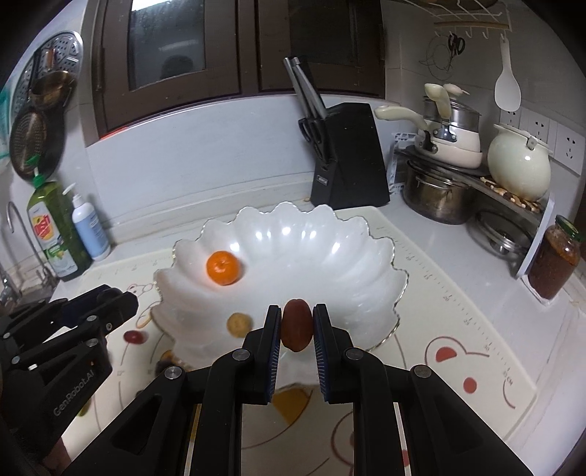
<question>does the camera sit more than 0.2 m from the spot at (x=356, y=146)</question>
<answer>yes</answer>
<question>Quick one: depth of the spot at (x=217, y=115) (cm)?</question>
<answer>The depth is 37.9 cm.</answer>
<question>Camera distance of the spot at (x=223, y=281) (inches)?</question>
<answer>The depth is 11.4 in.</answer>
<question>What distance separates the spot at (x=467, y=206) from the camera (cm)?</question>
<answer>Somewhere near 40.5 cm.</answer>
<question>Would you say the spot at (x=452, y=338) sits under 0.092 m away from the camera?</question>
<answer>no</answer>
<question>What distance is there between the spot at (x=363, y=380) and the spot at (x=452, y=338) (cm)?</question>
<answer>Around 24.7 cm.</answer>
